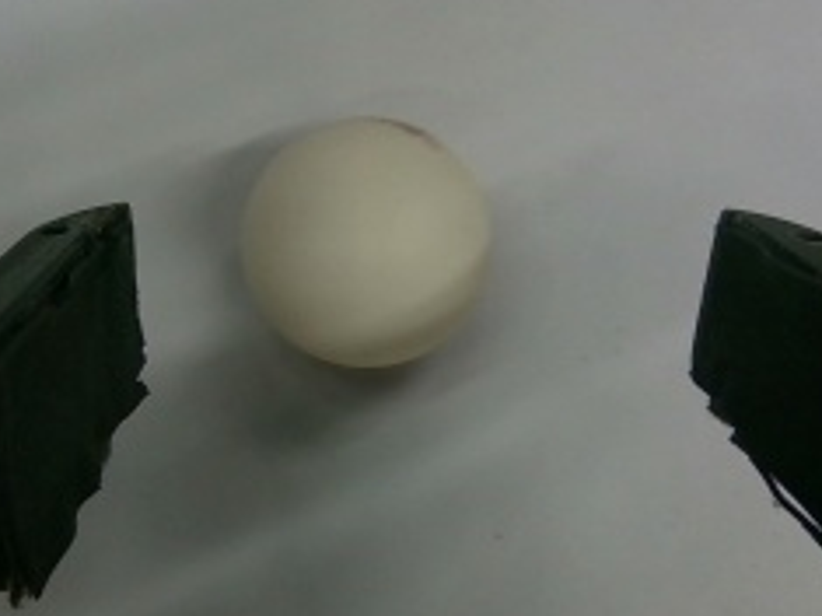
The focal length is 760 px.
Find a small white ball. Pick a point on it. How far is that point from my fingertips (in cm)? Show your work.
Where the fingertips would meet: at (414, 278), depth ~ 11.4 cm
Small white ball: at (365, 239), depth ~ 10.6 cm
Forward = object depth - fingertip depth = 10.6 - 11.4 = -0.8 cm
Right of the fingertips ~ -0.7 cm
Down from the fingertips ~ -0.6 cm
Total distance = sqrt(forward**2 + right**2 + down**2) = sqrt((-0.8)**2 + (-0.7)**2 + (-0.6)**2) = 1.2 cm
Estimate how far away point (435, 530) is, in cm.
13.3
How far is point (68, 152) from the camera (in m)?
0.140
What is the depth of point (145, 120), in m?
0.143
